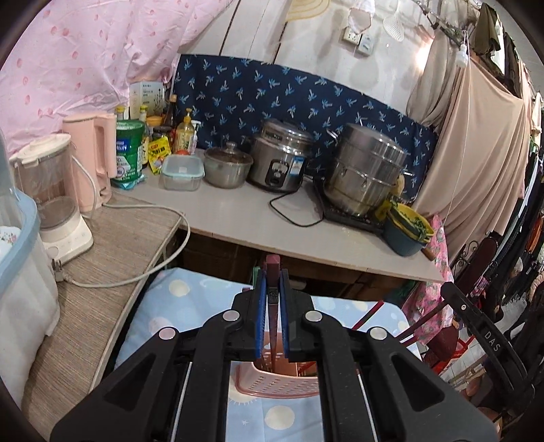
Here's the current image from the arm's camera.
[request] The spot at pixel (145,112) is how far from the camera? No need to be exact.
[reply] Looking through the camera, the spot at pixel (145,112) is about 58 centimeters away.
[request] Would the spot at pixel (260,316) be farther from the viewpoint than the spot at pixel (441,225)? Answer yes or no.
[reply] No.
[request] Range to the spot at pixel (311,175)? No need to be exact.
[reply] In this image, the depth of the spot at pixel (311,175) is roughly 109 centimeters.
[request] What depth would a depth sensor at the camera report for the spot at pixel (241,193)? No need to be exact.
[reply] The camera is separated from the spot at pixel (241,193) by 75 centimeters.
